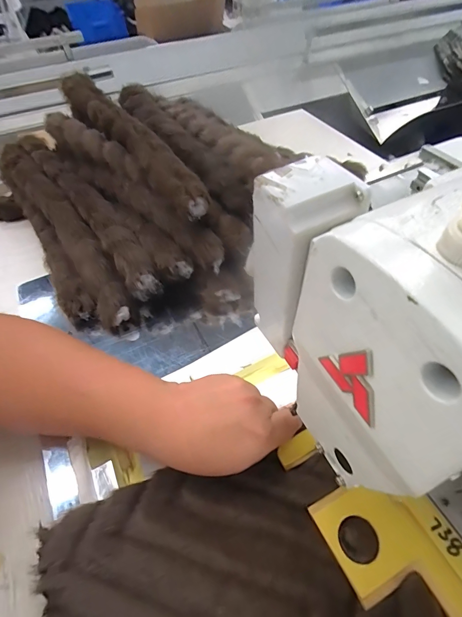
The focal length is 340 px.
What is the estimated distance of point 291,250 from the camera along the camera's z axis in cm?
17.3

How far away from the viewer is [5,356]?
32.3 cm

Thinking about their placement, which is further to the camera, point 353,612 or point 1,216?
point 1,216

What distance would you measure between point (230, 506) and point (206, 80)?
1.226 meters

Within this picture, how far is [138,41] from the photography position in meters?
1.533

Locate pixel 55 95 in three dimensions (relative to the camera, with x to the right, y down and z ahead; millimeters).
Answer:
(-441, -535, 861)

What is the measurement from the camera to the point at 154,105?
56.0 centimetres

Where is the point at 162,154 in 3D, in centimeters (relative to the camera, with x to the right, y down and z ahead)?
(-9.2, -20.6, 45.8)

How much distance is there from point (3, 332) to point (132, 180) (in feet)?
0.844

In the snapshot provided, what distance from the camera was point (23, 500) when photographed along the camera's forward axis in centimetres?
33.4

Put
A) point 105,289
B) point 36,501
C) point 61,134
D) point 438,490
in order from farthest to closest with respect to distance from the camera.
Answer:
1. point 61,134
2. point 105,289
3. point 36,501
4. point 438,490

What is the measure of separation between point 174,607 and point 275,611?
74 millimetres

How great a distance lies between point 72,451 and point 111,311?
0.511 feet

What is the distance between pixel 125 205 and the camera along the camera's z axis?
19.50 inches

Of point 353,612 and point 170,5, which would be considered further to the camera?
point 170,5

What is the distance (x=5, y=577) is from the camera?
0.968ft

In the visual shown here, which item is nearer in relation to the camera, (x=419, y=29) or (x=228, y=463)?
(x=228, y=463)

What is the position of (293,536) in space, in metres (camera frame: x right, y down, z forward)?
(0.050, 0.182, 0.273)

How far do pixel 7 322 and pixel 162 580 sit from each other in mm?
277

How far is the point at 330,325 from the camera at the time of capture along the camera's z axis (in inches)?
6.19

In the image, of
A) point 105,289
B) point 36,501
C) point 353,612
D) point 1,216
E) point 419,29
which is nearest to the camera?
point 353,612

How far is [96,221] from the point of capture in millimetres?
459

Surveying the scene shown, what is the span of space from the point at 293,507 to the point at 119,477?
16.0cm
